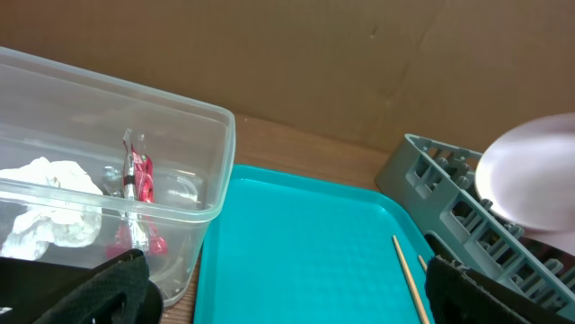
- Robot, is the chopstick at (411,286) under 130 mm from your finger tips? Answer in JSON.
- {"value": false}
